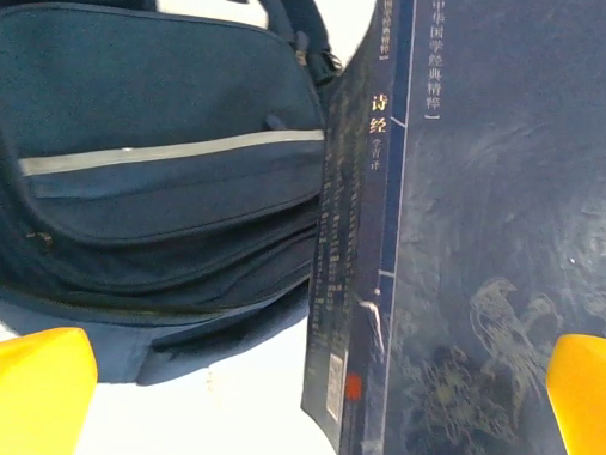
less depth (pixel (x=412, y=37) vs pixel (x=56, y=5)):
pixel (x=412, y=37)
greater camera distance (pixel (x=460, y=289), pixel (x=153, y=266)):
pixel (x=153, y=266)
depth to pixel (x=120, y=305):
265 mm
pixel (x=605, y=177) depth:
141 mm
